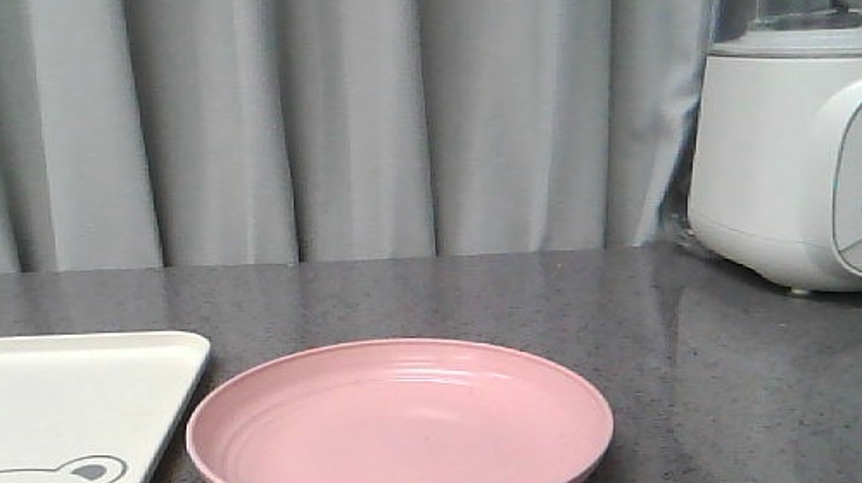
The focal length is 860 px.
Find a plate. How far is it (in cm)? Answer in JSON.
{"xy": [470, 435], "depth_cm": 42.8}
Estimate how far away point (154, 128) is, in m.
0.77
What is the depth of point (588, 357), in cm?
54.1
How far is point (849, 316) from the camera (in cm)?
58.8
